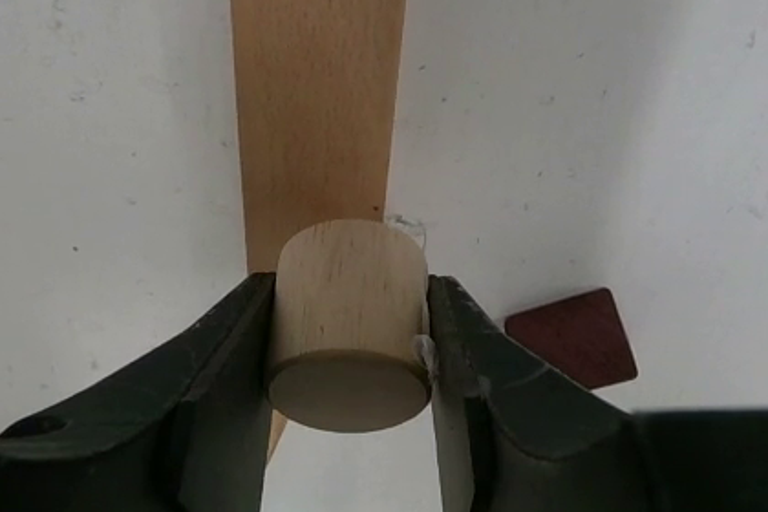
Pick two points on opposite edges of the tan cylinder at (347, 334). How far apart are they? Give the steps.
Physical size ≈ 3.9 cm
Edge pixels: (347, 220), (347, 432)
Size in the image = 432 - 220 = 212 px
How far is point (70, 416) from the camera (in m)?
0.077
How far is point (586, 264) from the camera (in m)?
0.181
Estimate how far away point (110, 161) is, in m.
0.159
